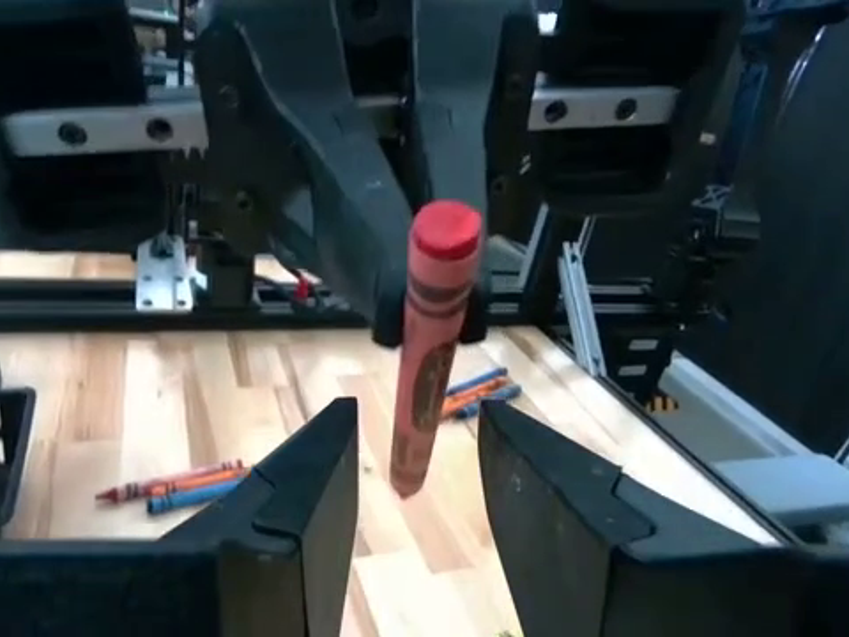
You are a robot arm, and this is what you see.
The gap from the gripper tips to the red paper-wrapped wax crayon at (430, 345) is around 1.1 inches.
